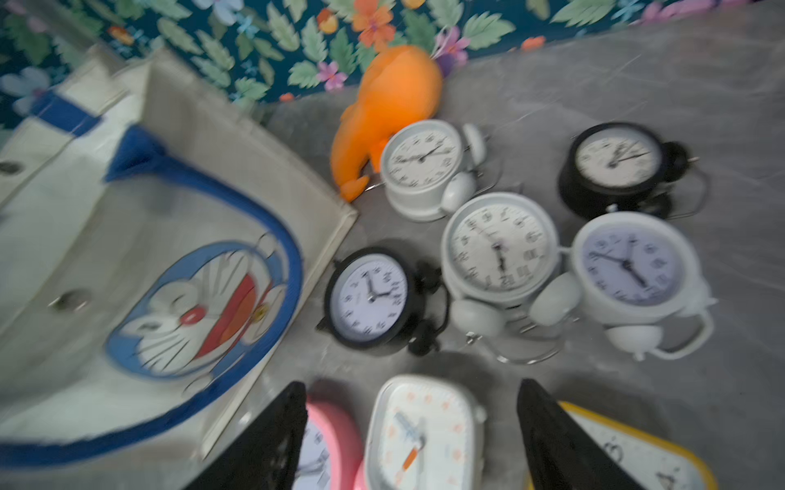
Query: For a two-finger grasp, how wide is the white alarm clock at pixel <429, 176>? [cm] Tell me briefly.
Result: Something like 10.9 cm.
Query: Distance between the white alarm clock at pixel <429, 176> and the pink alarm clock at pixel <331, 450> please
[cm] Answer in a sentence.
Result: I'd say 26.0 cm.
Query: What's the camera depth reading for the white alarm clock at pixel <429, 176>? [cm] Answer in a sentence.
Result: Its depth is about 29.9 cm.
